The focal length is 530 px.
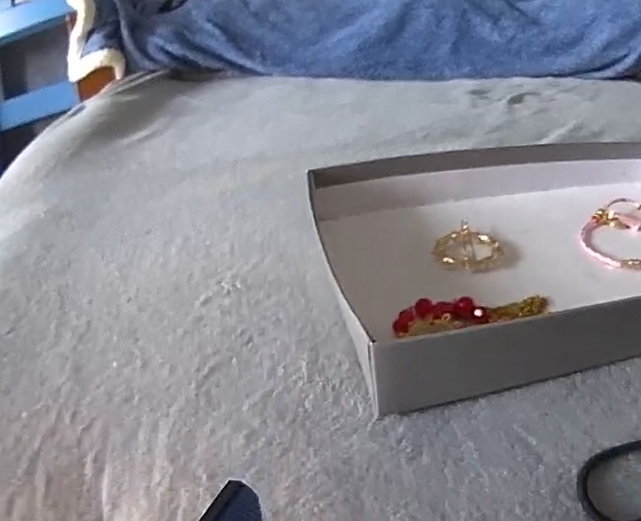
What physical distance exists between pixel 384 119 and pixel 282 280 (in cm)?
33.7

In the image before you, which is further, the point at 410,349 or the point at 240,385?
the point at 240,385

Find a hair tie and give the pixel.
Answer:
(618, 470)

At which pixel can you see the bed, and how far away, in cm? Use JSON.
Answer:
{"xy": [156, 306], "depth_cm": 28.6}

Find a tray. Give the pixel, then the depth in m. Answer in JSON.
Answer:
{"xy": [597, 340], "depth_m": 0.190}

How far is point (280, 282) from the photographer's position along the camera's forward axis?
29.3 cm

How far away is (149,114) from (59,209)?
32.9cm

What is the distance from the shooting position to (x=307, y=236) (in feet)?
1.116

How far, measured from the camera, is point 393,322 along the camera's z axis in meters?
0.236

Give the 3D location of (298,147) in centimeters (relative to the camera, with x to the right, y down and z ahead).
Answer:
(-2.5, -11.1, 52.0)

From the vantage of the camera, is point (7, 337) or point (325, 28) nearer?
point (7, 337)

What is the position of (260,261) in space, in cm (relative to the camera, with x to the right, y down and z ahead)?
(-3.6, 0.0, 31.7)

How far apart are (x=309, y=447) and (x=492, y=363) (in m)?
0.075

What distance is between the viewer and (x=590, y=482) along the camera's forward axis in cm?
15.1

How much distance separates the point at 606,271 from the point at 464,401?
13.4 centimetres

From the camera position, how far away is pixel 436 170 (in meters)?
0.350

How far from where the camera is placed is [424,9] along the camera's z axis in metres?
0.914

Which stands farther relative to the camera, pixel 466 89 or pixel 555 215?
pixel 466 89

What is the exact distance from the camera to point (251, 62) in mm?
944

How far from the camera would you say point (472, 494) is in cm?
15.8
